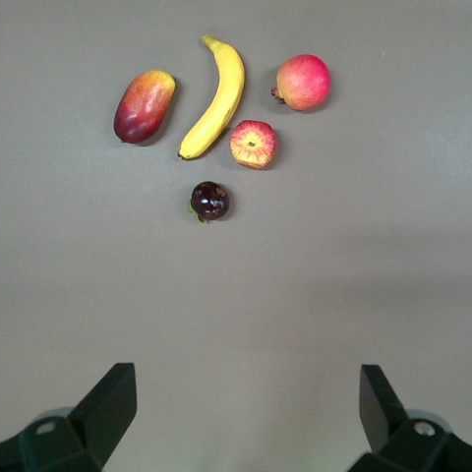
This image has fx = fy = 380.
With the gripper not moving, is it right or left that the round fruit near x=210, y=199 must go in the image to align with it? right
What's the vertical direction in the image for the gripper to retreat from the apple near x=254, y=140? down
